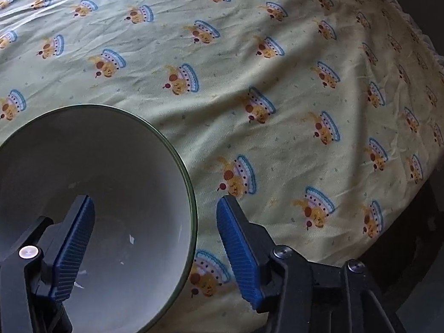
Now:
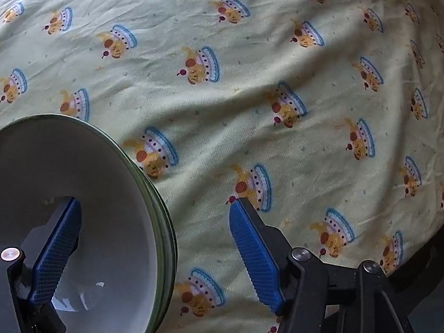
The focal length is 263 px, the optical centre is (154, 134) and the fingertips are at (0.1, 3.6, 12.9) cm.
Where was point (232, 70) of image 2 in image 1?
[209, 81]
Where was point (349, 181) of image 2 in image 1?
[320, 162]
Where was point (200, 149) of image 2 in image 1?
[189, 146]
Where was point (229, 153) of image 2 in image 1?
[214, 148]
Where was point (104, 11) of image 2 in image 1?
[93, 37]
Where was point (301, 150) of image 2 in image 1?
[275, 140]
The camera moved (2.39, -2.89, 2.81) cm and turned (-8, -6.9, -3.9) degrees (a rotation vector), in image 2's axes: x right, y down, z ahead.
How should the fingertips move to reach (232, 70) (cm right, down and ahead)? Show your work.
Match in image 1: (209, 81)
Lens distortion: too large to triangulate
Depth by eye ~ 21.4 cm
Right of the camera ~ 6.7 cm
Down from the camera ~ -5.5 cm
Offset = (right, down, depth) - fingertips = (6.7, -5.5, 21.4) - (0.1, 3.6, 12.9) = (6.6, -9.1, 8.5) cm
Between the fingers? no
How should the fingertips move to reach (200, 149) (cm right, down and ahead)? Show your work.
Match in image 1: (189, 146)
Lens distortion: small
With the camera's turn undone = (189, 146) rotated by (8, 6.9, 3.9) degrees = (222, 113)
Disparity in y = 113 - 149 = -36 px
Pixels from centre = 113 - 134 = -21 px
Depth = (focal length * move down - pixels from centre * move ahead) / disparity = (263 * (-2.89) - (-21) * 2.81) / (-36) = (-760.07 - (-59.01)) / (-36) = -701.06 / (-36) = 19.5 cm
Right of the camera = (x - centre x) * depth / focal length = (200 - 154) * 19.5 / 263 = 3.4 cm
Down from the camera = (y - centre y) * depth / focal length = (149 - 134) * 19.5 / 263 = 1.1 cm
Offset = (right, down, depth) - fingertips = (3.4, 1.1, 19.5) - (0.1, 3.6, 12.9) = (3.3, -2.5, 6.6) cm
Between the fingers? no
